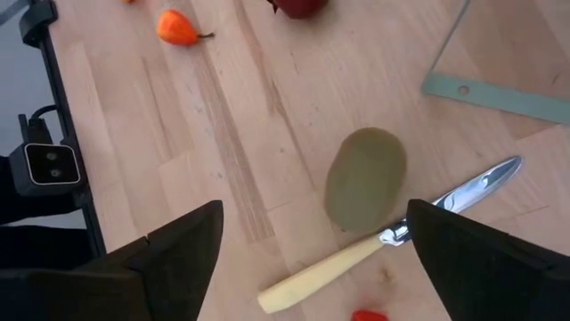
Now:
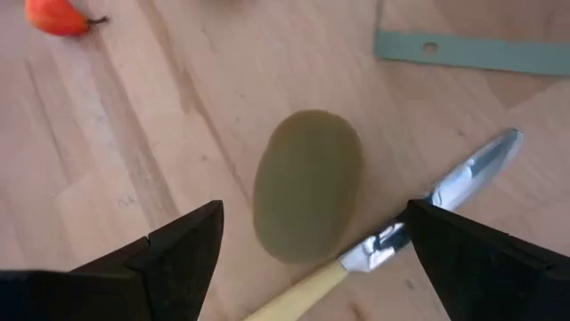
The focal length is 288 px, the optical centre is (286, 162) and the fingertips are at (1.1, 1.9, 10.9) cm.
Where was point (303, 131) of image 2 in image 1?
[370, 143]
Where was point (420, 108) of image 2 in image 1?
[451, 133]
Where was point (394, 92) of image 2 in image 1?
[434, 119]
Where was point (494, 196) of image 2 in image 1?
[495, 202]
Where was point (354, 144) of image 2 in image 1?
[401, 155]
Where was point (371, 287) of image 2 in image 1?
[398, 257]
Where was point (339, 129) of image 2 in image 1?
[395, 145]
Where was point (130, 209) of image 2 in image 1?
[219, 181]
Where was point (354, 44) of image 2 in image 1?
[407, 79]
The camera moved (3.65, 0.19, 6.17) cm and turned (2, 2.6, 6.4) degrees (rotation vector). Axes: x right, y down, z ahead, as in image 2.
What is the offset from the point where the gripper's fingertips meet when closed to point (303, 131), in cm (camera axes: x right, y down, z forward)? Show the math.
Match in image 1: (370, 143)
Lens distortion: small
With the camera's turn undone = (370, 143) rotated by (-2, -2.6, -6.4) degrees = (354, 145)
Disparity in x = 354 - 303 = 51 px
Pixels from centre = 354 - 286 = 68 px
Depth = (focal length × move right - pixels from centre × move ahead) / disparity = (288 × 3.65 - 68 × 6.17) / 51 = (1051.2 - 419.56) / 51 = 631.64 / 51 = 12.4 cm
Right of the camera = (x - centre x) × depth / focal length = (303 - 286) × 12.4 / 288 = 0.7 cm
Down from the camera = (y - centre y) × depth / focal length = (131 - 162) × 12.4 / 288 = -1.3 cm
From the fingertips = (right, down, depth) - fingertips = (0.7, -1.3, 12.4) - (1.1, 1.9, 10.9) = (-0.4, -3.2, 1.5) cm
Would closing now pinch that exact spot? no
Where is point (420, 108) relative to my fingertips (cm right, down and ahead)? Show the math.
Match in image 1: (451, 133)
Lens distortion: small
With the camera's turn undone = (451, 133) rotated by (-2, -2.6, -6.4) degrees = (430, 127)
Disparity in y = 127 - 108 = 19 px
Pixels from centre = 127 - 162 = -35 px
Depth = (focal length × move down - pixels from centre × move ahead) / disparity = (288 × 0.19 - (-35) × 6.17) / 19 = (54.72 - (-215.95)) / 19 = 270.67 / 19 = 14.2 cm
Right of the camera = (x - centre x) × depth / focal length = (420 - 286) × 14.2 / 288 = 6.6 cm
Down from the camera = (y - centre y) × depth / focal length = (108 - 162) × 14.2 / 288 = -2.7 cm
From the fingertips = (right, down, depth) - fingertips = (6.6, -2.7, 14.2) - (1.1, 1.9, 10.9) = (5.5, -4.6, 3.3) cm
Would closing now pinch that exact spot? no
